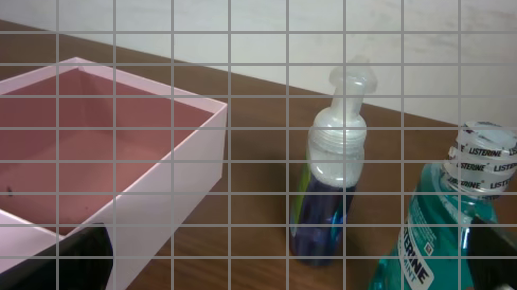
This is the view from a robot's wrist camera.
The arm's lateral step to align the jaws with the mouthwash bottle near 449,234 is 9 cm to the right.
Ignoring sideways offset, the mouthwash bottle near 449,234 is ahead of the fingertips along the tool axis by 7 cm.
